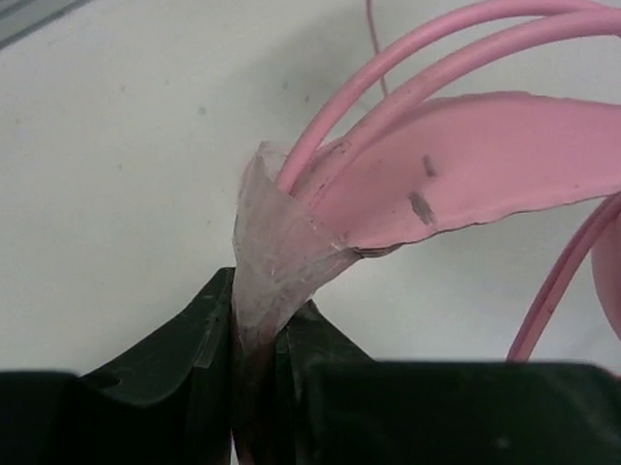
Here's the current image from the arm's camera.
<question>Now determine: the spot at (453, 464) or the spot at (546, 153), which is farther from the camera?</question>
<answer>the spot at (546, 153)</answer>
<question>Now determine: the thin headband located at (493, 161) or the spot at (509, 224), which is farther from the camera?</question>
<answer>the spot at (509, 224)</answer>
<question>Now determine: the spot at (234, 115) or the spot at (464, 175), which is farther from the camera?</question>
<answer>the spot at (234, 115)</answer>
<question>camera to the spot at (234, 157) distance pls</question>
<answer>521mm</answer>
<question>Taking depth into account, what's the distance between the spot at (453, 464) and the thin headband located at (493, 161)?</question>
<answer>78mm</answer>
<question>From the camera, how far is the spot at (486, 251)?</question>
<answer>552mm</answer>
